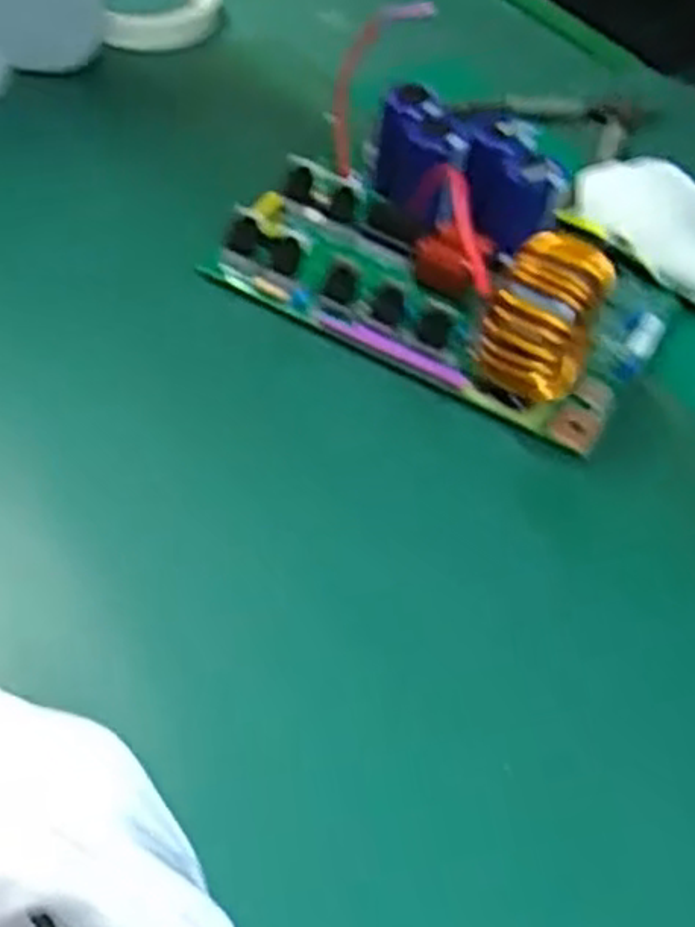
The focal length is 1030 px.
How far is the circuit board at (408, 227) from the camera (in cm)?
47.7
